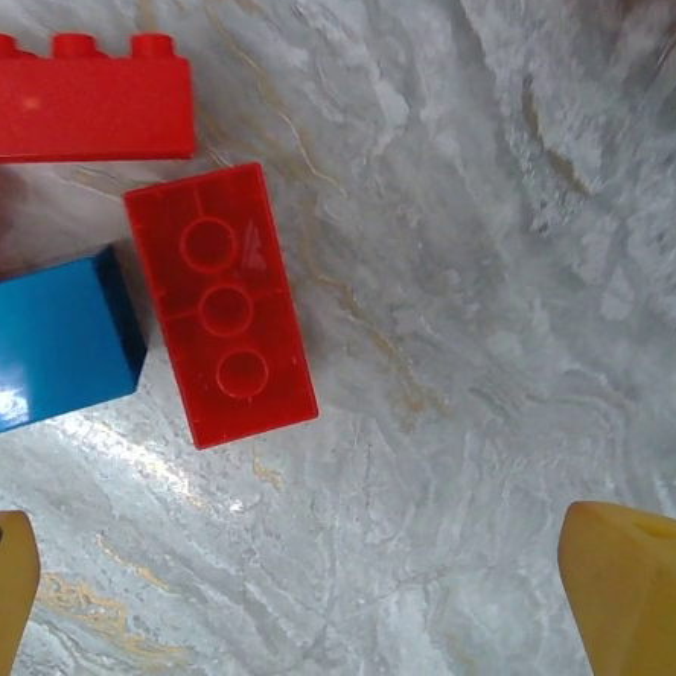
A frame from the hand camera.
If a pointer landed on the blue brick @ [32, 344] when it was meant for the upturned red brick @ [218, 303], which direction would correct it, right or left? Right
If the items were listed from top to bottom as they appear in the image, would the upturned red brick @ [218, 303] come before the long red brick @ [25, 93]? No
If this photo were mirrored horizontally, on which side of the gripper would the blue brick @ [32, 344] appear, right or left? Right
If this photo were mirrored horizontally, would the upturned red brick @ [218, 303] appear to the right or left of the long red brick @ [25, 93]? Left
